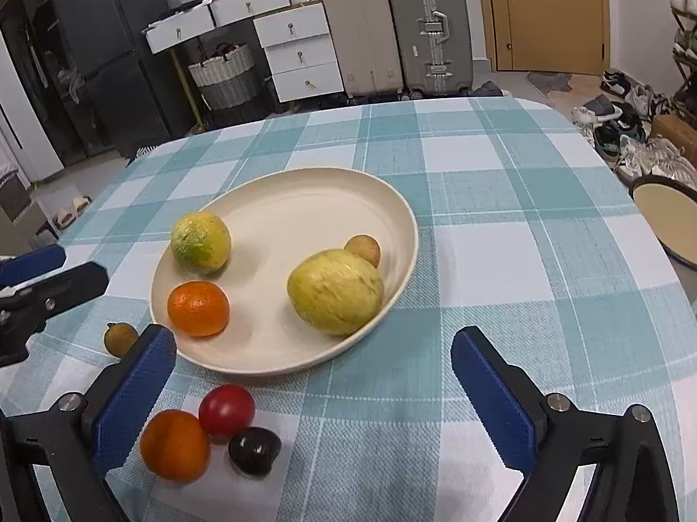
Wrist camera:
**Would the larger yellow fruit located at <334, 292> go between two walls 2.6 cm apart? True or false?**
false

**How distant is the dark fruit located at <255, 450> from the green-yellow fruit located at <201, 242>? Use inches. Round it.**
7 in

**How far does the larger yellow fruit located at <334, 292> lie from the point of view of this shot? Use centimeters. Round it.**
19 cm

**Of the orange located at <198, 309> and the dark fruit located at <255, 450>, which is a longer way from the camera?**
the orange

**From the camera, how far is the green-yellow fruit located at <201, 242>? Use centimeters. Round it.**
28 cm

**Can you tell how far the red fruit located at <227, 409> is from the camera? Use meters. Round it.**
0.17 m

